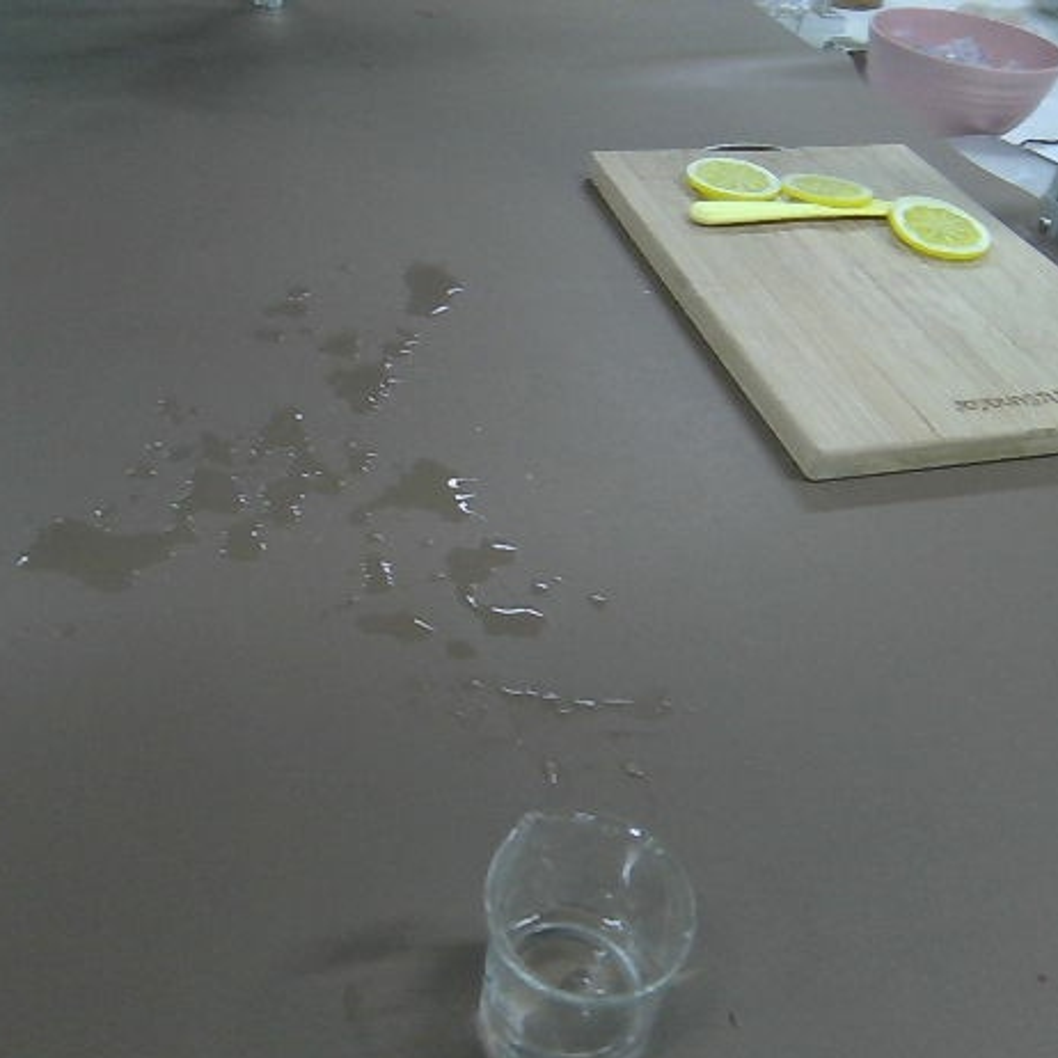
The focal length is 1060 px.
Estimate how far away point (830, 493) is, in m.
0.475
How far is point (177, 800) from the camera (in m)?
0.328
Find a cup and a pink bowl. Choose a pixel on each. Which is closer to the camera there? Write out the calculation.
Cup: pixel (587, 898), depth ≈ 31.7 cm
Pink bowl: pixel (990, 81), depth ≈ 100.1 cm
Comparison: 31.7 < 100.1
Closer to the camera: cup
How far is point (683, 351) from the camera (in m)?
0.555
